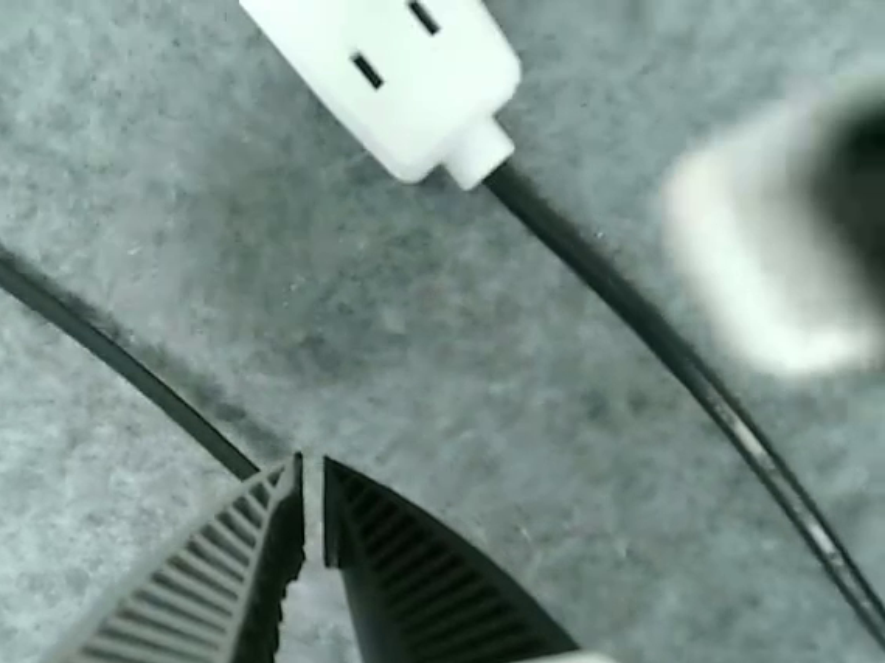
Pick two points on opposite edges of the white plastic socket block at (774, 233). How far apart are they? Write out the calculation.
Real size ≈ 4.5 cm
Edge pixels: (774, 106), (774, 373)
Apparent size = 373 - 106 = 267 px
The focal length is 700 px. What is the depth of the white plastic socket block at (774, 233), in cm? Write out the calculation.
Depth = focal length × real size / apparent size = 700 × 4.5 / 267 = 11.8 cm
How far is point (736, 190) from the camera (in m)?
0.117
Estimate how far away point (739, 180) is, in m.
0.116
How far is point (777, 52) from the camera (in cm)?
11.0
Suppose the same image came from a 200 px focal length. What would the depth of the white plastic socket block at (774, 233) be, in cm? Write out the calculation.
Depth = focal length × real size / apparent size = 200 × 4.5 / 267 = 3.4 cm
